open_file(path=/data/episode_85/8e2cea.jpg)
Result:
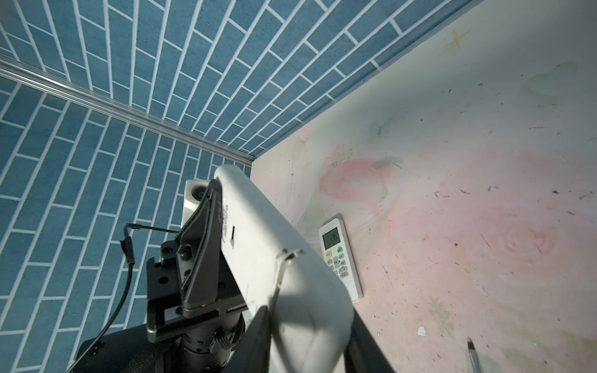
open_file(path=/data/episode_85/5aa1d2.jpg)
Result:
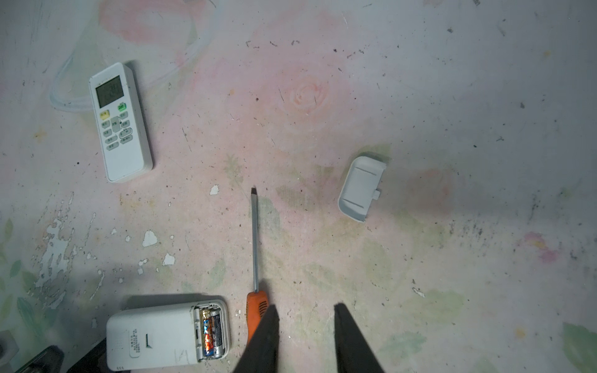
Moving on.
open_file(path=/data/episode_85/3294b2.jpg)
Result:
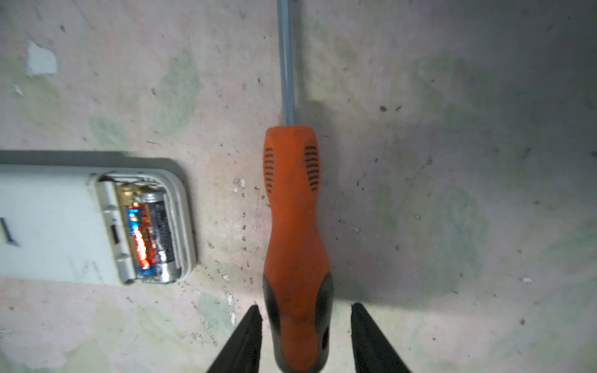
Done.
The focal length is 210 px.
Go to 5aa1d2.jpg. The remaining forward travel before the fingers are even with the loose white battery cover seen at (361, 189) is 124 millimetres.
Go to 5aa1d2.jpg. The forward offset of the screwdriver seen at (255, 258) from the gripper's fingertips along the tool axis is 105 millimetres.
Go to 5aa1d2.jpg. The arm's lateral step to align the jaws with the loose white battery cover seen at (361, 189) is 59 millimetres to the right.
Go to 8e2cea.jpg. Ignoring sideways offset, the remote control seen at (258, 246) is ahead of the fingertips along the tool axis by 19 millimetres.
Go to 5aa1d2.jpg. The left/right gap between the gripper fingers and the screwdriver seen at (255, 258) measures 47 millimetres to the left.
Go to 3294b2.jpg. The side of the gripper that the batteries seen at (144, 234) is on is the left.
